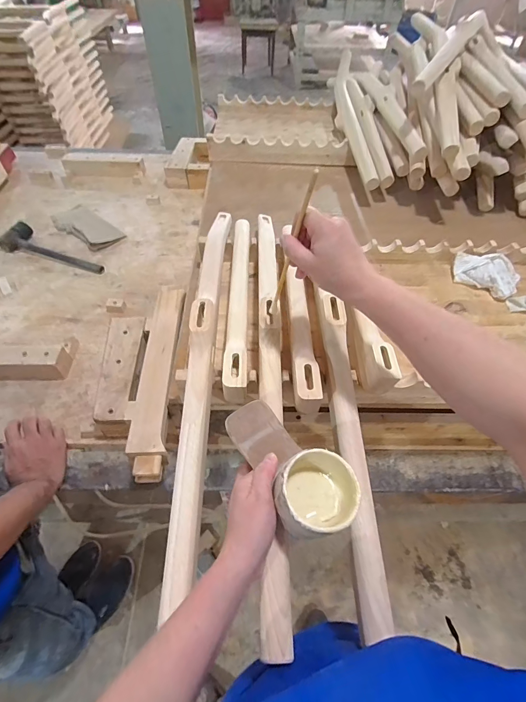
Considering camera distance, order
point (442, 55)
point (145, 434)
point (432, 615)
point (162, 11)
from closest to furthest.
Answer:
point (145, 434), point (442, 55), point (432, 615), point (162, 11)

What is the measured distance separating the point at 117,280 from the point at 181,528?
0.761m

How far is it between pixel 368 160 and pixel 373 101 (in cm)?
31.7

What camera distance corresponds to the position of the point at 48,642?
2.303 feet

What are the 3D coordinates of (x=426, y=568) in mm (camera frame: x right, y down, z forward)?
(568, 756, 1203)

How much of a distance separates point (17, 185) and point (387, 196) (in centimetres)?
124.8

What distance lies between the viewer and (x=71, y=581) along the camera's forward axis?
114.3cm

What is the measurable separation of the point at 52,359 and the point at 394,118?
3.526 feet

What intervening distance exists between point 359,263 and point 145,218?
969 mm

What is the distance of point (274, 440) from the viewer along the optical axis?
0.406 m

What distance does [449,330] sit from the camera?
32.1cm

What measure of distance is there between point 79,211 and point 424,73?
103.6 centimetres

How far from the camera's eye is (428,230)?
0.869m

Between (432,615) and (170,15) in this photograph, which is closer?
(432,615)

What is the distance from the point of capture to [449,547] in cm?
124.5

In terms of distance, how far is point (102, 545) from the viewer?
119.2cm

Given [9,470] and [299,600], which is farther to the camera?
[299,600]

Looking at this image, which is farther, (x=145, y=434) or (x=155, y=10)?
(x=155, y=10)

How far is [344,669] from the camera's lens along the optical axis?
25.2 cm

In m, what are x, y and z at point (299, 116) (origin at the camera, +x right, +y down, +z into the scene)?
(0.127, -0.815, 1.200)

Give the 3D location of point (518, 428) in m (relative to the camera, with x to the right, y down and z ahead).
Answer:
(0.208, 0.063, 0.281)

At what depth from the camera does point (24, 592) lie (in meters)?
0.547

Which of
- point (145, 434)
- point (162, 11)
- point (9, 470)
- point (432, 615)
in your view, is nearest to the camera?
point (145, 434)
